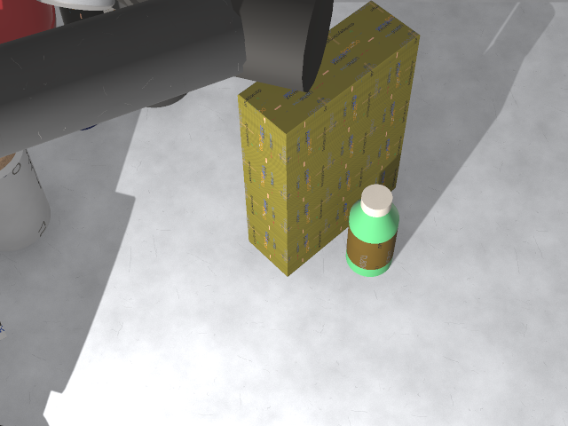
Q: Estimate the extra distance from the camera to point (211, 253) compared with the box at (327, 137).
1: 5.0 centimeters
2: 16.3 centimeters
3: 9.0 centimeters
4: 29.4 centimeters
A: 2
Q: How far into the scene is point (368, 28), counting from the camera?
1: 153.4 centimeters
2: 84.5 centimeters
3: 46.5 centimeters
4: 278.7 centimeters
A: 2
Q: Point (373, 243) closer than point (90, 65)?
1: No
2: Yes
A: 1
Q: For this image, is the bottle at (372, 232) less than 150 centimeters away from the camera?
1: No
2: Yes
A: 2
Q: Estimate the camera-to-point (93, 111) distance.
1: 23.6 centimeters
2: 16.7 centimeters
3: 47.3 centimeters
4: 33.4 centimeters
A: 3
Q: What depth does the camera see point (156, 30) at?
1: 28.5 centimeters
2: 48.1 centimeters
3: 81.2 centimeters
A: 2
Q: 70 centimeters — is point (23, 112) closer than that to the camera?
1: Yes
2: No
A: 1
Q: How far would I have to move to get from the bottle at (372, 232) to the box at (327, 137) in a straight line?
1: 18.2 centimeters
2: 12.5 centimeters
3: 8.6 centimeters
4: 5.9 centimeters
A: 2
